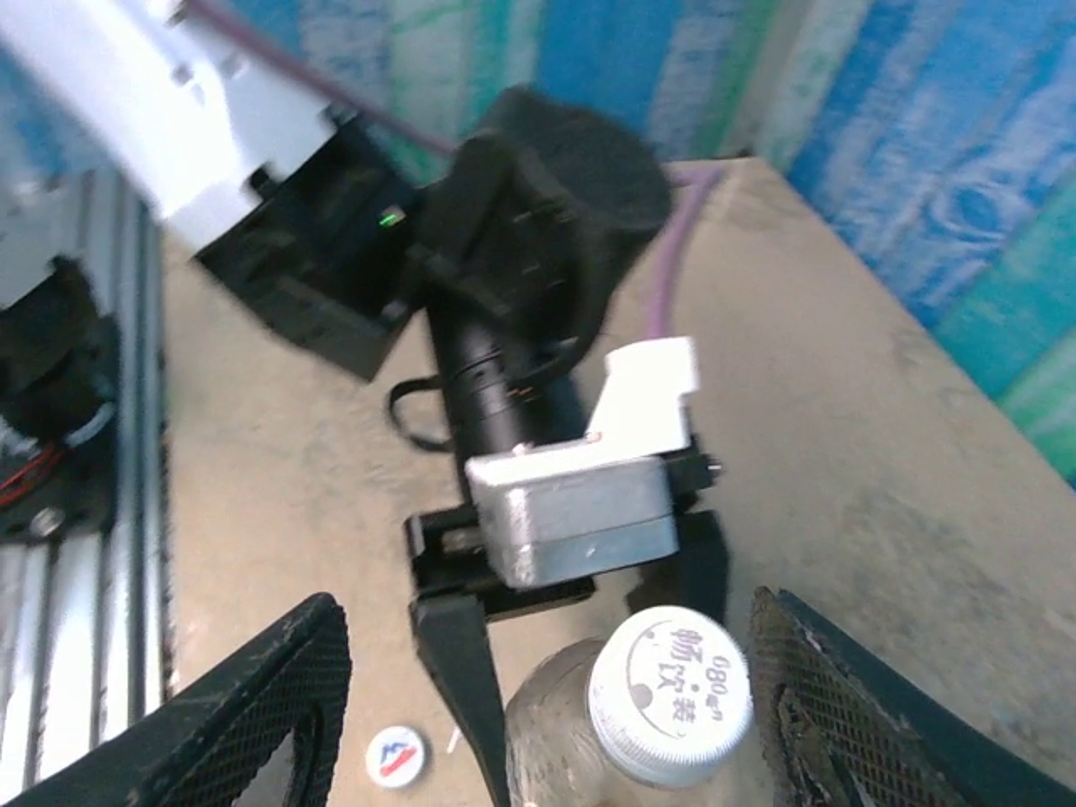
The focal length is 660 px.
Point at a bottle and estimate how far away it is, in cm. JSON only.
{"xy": [629, 722], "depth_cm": 12.0}
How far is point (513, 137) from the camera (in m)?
0.195
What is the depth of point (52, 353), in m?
0.394
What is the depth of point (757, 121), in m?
0.866
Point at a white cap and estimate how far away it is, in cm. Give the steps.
Location: (669, 693)
Opposite edges: (614, 760), (725, 631)
Apparent size = √((725 - 614)² + (760 - 631)²) = 170 px
Physical size ≈ 3.2 cm
Distance from the camera = focal length · physical size / apparent size = 660 · 3.2 / 170 = 12.4 cm
